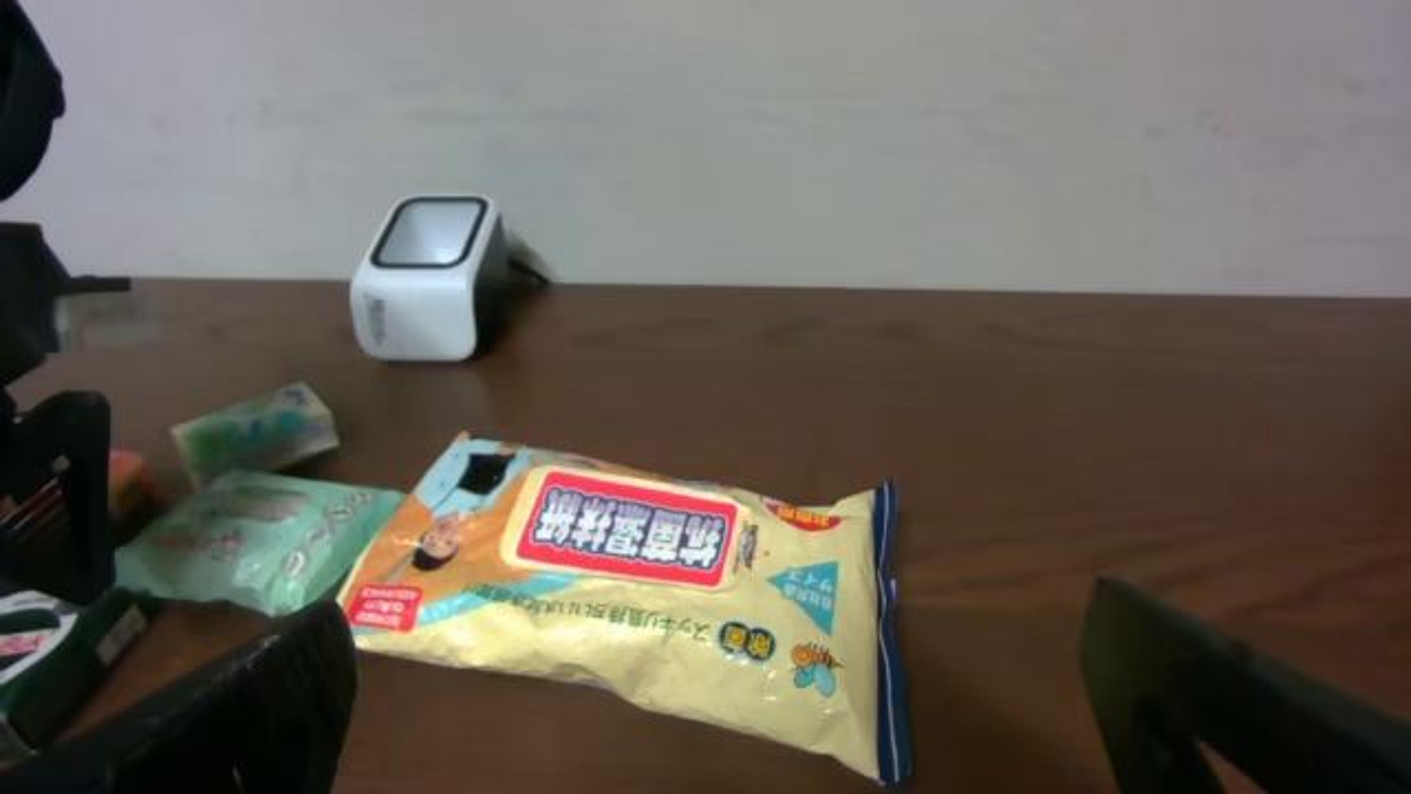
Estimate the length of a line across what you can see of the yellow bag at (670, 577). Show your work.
Physical size: about 20.1 cm
Opposite edges: (401, 508), (892, 634)
Apparent size = sqrt((892 - 401)^2 + (634 - 508)^2) = 507 px
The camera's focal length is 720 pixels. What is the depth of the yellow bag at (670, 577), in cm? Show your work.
Depth = focal length * physical size / apparent size = 720 * 20.1 / 507 = 28.5 cm
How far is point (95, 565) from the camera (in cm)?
25.9
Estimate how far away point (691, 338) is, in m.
0.529
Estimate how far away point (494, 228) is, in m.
0.531
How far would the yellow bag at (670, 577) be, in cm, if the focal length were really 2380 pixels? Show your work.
Depth = focal length * physical size / apparent size = 2380 * 20.1 / 507 = 94.4 cm
